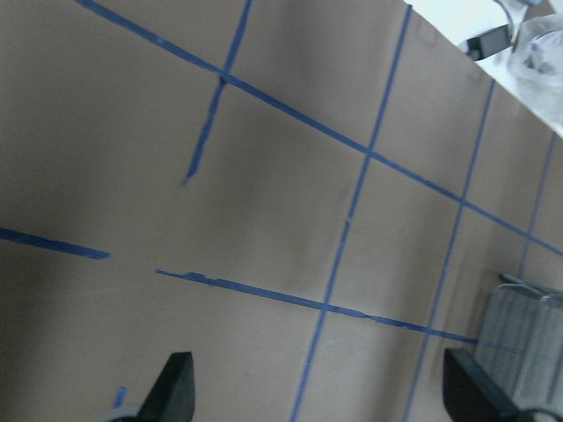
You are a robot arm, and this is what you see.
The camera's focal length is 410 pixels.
> Could you check which is nearer to the camera, the spot at pixel x=422, y=121 or the spot at pixel x=18, y=154?
the spot at pixel x=18, y=154
> Camera-to-spot at pixel x=515, y=138 range? Round it.
79 cm
> Quick check: how far is the spot at pixel x=422, y=121 from the spot at pixel x=302, y=59? Round it.
24 cm
> How much distance separates the camera from the spot at pixel x=302, y=59? Round it.
53 cm
> From where this photo was taken, how far away is the spot at pixel x=161, y=47? Round it.
44 cm
> Determine whether the spot at pixel x=87, y=187 is positioned at a distance of less than 25 cm from the camera. Write 1 for yes and 0 for no.
0
